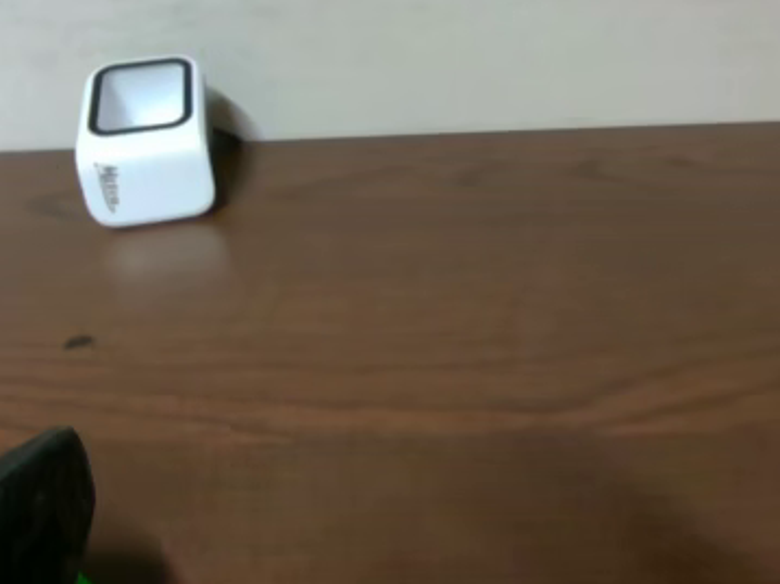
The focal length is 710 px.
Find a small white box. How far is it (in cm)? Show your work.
Location: (142, 135)
Opposite edges: (77, 147), (207, 135)
Span in the image = sqrt((207 - 77)**2 + (147 - 135)**2) = 131 px
Physical span ~ 8.6 cm
Distance from the camera = focal length * physical span / span in the image = 710 * 8.6 / 131 = 46.6 cm
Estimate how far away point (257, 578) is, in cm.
26.3
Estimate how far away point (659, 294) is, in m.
0.398
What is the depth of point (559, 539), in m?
0.270
